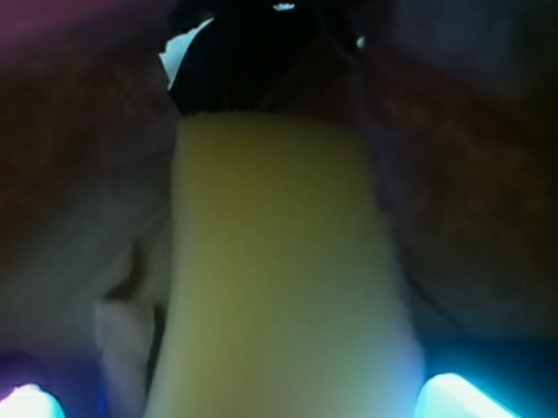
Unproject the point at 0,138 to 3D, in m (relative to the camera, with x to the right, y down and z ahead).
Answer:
(-0.045, -0.012, 0.069)

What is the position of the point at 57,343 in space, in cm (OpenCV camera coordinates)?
(-4.1, 2.5, 8.0)

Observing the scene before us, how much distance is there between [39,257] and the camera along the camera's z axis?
0.08 metres

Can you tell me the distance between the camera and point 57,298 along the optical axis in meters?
0.08

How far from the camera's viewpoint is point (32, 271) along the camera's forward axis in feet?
0.26

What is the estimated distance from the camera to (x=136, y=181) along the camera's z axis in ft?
0.28

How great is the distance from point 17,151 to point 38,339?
0.04 meters

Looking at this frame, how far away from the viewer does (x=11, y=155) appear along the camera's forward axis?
72 mm

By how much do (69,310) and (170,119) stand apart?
4.1 centimetres

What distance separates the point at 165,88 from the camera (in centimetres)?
8.1

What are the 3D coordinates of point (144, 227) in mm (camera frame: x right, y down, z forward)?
(-26, 4, 87)

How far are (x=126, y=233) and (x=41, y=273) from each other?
1.8 centimetres

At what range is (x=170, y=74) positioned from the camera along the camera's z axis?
79 mm

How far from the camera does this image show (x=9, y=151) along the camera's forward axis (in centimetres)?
7.1

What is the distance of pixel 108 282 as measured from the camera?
0.08 meters
